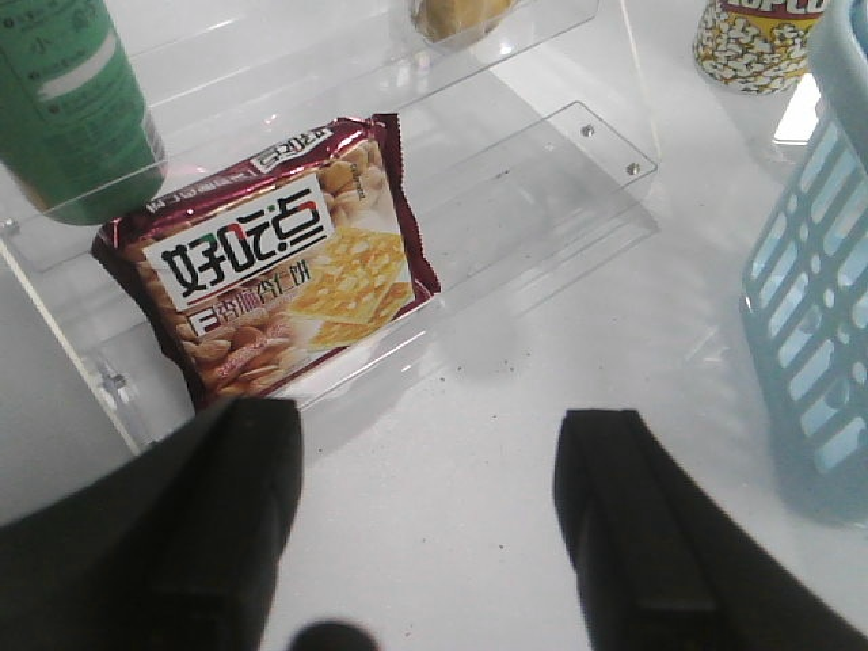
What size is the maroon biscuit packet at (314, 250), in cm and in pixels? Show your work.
Real size ≈ 13.5 cm
Edge pixels: (151, 324), (408, 208)
Size in the image = √((408 - 151)² + (324 - 208)²) = 282 px
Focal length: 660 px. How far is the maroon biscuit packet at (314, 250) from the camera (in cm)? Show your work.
Depth = focal length · real size / size in the image = 660 · 13.5 / 282 = 31.6 cm
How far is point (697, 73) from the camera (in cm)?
53.3
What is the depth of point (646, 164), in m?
0.477
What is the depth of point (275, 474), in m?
0.095
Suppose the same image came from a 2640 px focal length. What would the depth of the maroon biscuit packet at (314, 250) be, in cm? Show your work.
Depth = focal length · real size / size in the image = 2640 · 13.5 / 282 = 126.4 cm
